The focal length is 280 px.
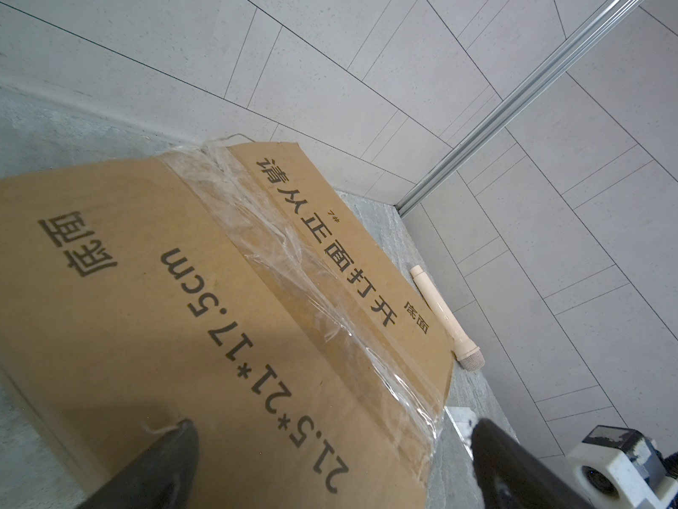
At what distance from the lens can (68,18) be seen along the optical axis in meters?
0.313

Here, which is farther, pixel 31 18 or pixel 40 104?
pixel 40 104

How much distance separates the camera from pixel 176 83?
39.9 cm

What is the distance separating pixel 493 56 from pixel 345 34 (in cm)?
31.7

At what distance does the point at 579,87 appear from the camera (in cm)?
60.3

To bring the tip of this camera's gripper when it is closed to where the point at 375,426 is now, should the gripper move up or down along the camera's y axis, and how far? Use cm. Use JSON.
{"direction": "down", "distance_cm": 3.4}

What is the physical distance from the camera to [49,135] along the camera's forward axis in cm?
31.6

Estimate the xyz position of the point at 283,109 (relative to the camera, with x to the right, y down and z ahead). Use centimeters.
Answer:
(-9.6, -22.8, 49.2)

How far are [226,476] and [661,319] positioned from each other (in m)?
0.730

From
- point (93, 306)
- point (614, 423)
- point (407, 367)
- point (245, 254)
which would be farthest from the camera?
point (614, 423)

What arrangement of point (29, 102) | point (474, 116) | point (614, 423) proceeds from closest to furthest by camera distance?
point (29, 102), point (614, 423), point (474, 116)

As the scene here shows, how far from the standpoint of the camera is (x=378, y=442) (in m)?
0.148

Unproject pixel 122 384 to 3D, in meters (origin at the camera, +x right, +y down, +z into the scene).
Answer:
(-0.079, 0.044, 0.099)

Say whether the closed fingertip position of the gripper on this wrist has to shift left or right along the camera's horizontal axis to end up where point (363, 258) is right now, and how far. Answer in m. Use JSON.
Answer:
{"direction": "right", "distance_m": 0.022}

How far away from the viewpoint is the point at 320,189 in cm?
25.6

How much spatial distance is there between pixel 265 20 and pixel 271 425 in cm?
44.7

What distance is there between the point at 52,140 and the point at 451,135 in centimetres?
72.6

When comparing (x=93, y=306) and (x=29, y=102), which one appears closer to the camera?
(x=93, y=306)

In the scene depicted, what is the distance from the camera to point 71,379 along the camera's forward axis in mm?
91

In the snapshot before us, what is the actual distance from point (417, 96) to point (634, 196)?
17.24 inches

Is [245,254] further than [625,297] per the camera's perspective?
No

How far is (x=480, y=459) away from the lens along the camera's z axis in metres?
0.084

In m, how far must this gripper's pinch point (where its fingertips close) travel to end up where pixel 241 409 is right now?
0.048

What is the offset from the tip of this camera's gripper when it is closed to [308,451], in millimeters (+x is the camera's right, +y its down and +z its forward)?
(-12, 28, 33)

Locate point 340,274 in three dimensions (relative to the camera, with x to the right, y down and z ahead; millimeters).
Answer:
(1, 15, 207)

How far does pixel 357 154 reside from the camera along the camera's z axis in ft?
2.111

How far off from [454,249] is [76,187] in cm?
77.1
